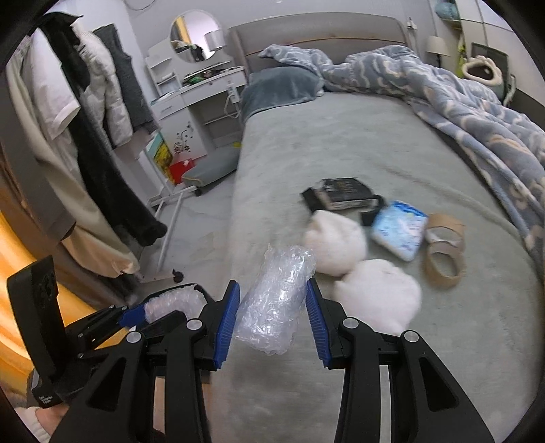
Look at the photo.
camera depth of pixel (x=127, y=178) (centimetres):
104.6
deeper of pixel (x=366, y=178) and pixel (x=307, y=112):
pixel (x=307, y=112)
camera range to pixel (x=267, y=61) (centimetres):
112.5
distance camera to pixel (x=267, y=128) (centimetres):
59.4
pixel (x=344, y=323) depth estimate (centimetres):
7.3
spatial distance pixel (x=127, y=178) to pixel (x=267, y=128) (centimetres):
99.4
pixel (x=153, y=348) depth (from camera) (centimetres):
6.2
